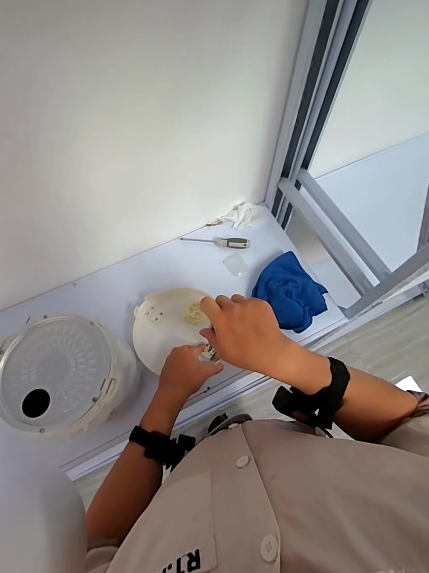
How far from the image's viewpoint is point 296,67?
0.52 metres

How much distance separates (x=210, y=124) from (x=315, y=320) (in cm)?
53.8

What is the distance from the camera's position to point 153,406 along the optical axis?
1.614ft

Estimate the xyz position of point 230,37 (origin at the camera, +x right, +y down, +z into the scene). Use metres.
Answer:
(0.029, -0.449, 0.517)

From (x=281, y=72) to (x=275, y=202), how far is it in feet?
1.11

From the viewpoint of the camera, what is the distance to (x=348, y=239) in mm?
699

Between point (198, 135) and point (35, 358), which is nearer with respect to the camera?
point (35, 358)

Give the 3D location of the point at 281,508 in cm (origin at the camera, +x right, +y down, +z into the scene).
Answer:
(5.6, 18.5, 23.9)

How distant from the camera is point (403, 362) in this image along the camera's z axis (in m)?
1.67

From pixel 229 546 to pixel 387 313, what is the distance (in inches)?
69.42

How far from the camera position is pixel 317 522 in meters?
0.22

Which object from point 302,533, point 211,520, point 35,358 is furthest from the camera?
point 35,358

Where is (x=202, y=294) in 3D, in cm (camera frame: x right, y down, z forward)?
(-2.7, 1.9, 67.5)

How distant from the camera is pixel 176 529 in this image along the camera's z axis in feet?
0.85

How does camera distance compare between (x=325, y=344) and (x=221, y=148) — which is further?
(x=325, y=344)

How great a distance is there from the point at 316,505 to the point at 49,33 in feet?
2.72

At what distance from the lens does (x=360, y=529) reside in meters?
0.21

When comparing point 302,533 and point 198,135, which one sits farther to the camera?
point 198,135

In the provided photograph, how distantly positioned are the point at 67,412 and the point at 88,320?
14.6cm

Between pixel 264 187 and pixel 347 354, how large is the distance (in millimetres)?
1260

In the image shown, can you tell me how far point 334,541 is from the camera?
0.679 feet

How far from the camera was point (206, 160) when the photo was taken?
72.9 cm

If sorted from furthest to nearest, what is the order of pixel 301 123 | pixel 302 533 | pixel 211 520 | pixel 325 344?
pixel 325 344
pixel 301 123
pixel 211 520
pixel 302 533
